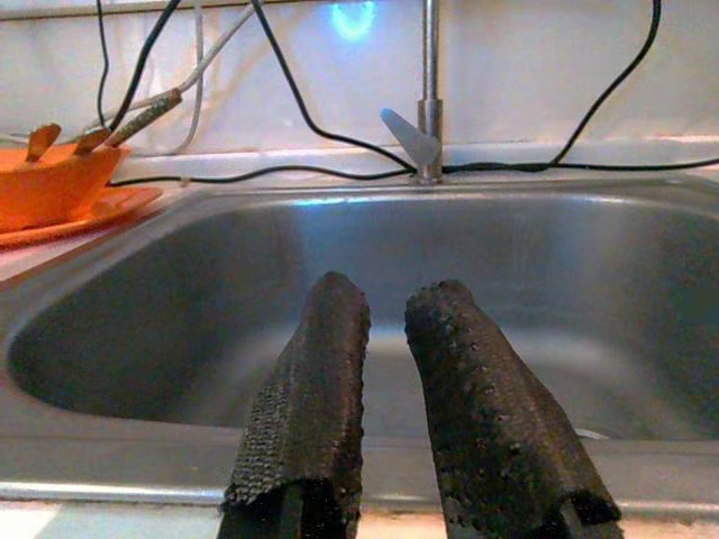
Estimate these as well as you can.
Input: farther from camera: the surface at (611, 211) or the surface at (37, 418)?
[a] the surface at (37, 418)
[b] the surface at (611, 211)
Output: b
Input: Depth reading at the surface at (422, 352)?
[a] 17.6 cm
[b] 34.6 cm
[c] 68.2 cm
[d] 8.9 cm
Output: d
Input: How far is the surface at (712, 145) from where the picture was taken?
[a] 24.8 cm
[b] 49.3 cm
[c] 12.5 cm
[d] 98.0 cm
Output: b
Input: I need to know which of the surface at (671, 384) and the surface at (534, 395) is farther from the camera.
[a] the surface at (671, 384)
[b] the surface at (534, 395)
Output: a
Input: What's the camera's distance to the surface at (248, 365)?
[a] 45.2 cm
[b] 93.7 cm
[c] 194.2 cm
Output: a
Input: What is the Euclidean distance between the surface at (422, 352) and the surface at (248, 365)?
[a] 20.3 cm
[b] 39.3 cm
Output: b
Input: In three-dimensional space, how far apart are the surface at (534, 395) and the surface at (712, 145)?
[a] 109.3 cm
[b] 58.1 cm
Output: b
